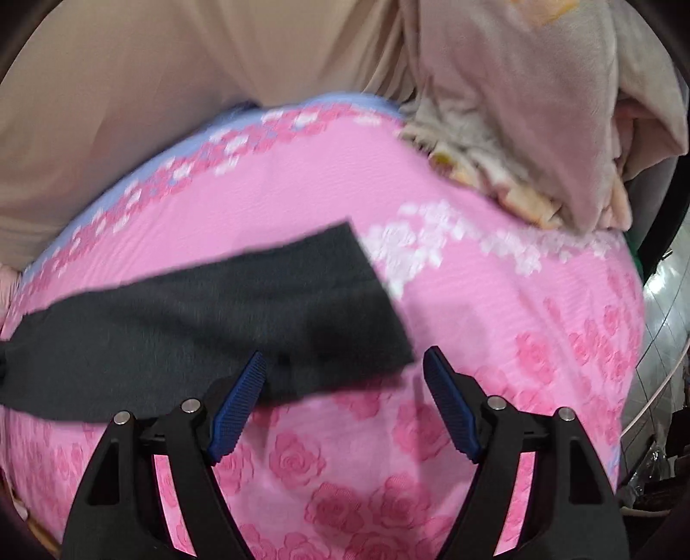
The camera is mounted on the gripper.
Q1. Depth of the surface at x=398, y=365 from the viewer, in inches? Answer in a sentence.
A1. Seen from the camera, the surface at x=398, y=365 lies at a depth of 5.4 in.

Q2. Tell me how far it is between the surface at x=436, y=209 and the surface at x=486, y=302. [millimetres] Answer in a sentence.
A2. From the surface at x=436, y=209 to the surface at x=486, y=302 it is 89 mm.

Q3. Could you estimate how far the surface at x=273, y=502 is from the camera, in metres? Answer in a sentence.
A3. The z-distance from the camera to the surface at x=273, y=502 is 0.102 m.

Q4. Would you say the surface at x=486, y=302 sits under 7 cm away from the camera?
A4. No

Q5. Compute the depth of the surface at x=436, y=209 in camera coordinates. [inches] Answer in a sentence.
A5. The distance from the camera to the surface at x=436, y=209 is 8.0 in.

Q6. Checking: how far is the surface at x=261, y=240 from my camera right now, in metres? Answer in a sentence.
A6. The distance from the camera to the surface at x=261, y=240 is 0.214 m.

